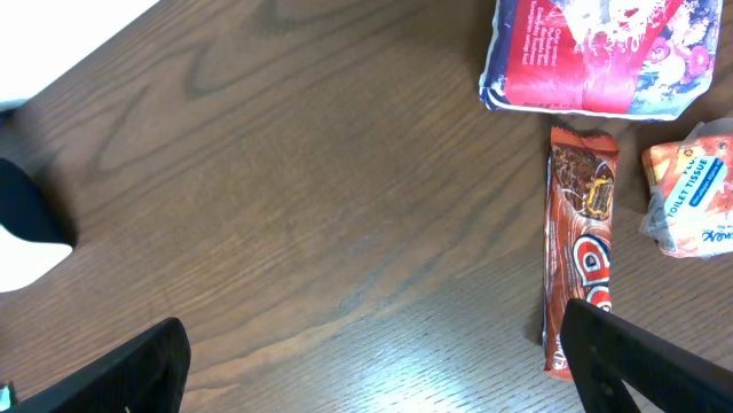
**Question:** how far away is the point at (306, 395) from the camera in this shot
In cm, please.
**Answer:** Around 31.9 centimeters

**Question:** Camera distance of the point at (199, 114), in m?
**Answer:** Around 0.340 meters

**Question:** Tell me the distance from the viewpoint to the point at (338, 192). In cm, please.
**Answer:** Around 31.3 centimeters

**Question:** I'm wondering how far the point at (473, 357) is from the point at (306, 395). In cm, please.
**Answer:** Around 14.6 centimeters

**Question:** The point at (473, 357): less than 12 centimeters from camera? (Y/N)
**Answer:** N

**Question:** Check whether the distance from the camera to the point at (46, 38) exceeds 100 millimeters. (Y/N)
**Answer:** Y

